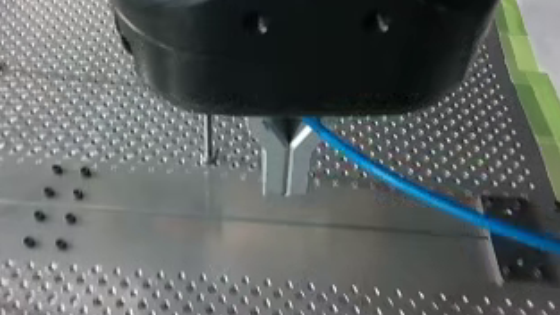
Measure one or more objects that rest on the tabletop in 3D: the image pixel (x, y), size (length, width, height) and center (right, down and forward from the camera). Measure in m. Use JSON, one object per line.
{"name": "thin metal rod", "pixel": [208, 145], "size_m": [0.032, 0.010, 0.039], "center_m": [-0.078, -0.018, 0.589]}

